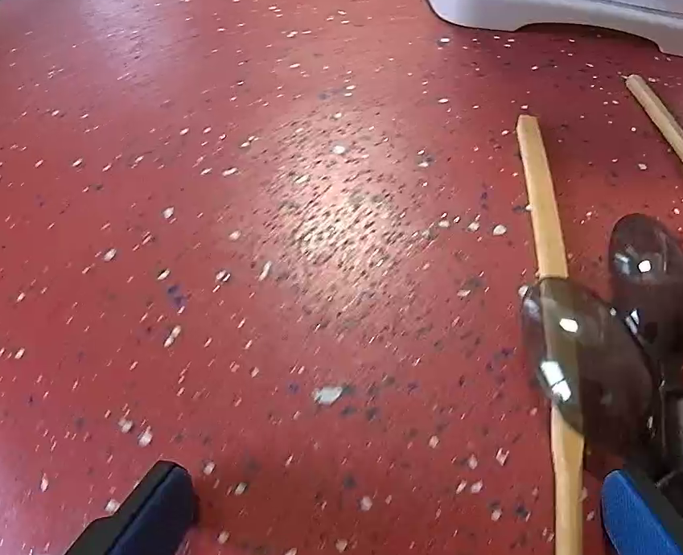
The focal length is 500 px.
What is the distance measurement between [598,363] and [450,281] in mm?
46

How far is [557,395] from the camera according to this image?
109 millimetres

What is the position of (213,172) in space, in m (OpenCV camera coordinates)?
(-0.045, -0.037, 0.168)

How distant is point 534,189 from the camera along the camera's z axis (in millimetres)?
145

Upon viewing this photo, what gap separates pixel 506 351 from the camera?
12.3 cm

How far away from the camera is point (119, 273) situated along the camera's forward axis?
15.0 centimetres

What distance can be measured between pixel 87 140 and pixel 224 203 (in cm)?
8.6

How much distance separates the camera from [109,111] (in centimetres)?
19.8

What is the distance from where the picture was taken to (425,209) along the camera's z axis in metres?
0.150

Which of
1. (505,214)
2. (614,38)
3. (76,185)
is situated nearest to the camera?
(505,214)

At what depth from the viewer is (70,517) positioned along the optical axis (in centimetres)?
11.0

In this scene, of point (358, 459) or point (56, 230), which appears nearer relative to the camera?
point (358, 459)

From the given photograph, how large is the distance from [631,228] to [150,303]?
151mm

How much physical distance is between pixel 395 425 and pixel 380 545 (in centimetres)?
3.0

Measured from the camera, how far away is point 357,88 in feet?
0.606

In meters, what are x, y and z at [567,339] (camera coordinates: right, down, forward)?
(0.057, 0.015, 0.115)

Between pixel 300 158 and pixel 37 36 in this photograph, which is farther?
pixel 37 36

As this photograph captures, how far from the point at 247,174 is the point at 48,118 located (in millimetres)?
128

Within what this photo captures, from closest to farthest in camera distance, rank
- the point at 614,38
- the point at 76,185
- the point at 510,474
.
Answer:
1. the point at 510,474
2. the point at 76,185
3. the point at 614,38

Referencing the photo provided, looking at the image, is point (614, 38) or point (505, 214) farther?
point (614, 38)

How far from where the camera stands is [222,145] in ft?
0.572

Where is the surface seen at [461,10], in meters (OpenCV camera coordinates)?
(0.051, -0.124, 0.200)

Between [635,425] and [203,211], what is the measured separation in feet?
0.468
